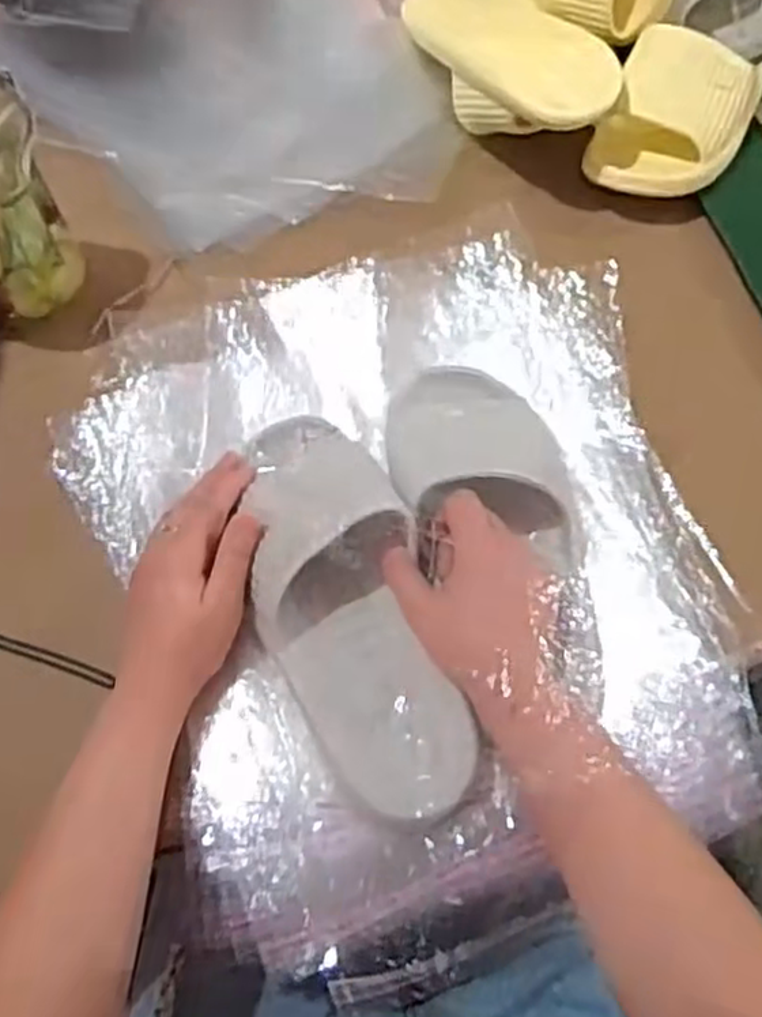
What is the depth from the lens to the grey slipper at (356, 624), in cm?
55.0
